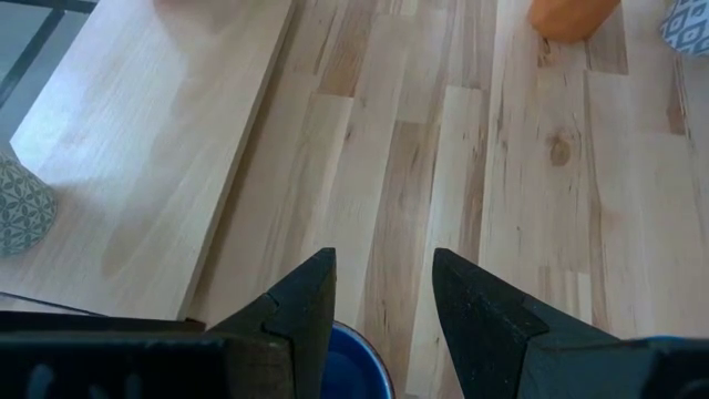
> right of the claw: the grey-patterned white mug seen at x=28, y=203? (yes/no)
No
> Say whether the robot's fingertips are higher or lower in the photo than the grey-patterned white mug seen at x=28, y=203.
Lower
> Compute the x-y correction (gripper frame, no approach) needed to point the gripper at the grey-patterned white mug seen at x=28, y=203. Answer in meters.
Left: 0.238 meters, down: 0.029 meters
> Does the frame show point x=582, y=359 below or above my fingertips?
Below
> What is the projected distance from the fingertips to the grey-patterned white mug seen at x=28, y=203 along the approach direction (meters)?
0.133 meters
